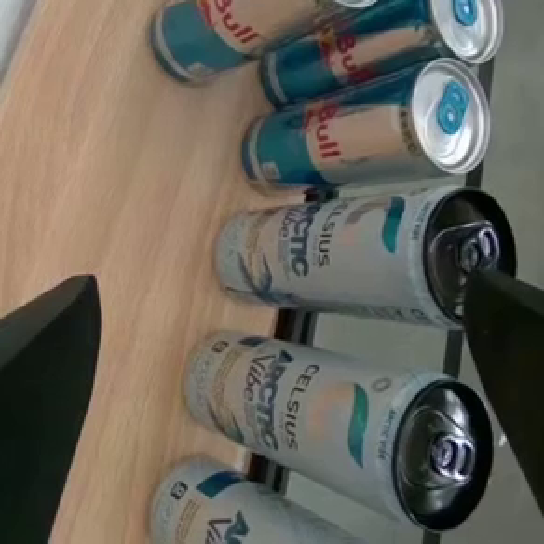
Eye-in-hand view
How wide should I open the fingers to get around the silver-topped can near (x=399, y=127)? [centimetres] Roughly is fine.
The silver-topped can near (x=399, y=127): about 5 centimetres.

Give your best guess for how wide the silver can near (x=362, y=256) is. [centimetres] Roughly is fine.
Maybe 5 centimetres.

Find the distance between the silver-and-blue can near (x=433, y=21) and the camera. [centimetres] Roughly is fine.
It's about 27 centimetres away.

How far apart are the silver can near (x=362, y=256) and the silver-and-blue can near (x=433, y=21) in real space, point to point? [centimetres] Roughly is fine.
Estimated: 11 centimetres.

